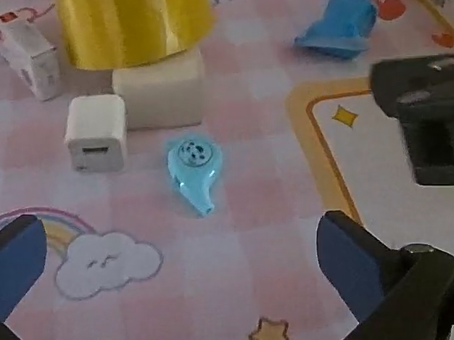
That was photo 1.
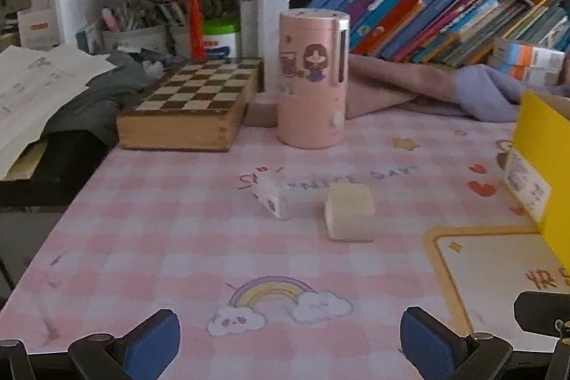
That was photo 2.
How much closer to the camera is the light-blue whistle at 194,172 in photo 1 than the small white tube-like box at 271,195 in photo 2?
0.149 meters.
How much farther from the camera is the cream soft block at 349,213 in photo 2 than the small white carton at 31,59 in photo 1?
0.079 meters.
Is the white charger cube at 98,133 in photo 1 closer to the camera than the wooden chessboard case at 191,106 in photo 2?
Yep.
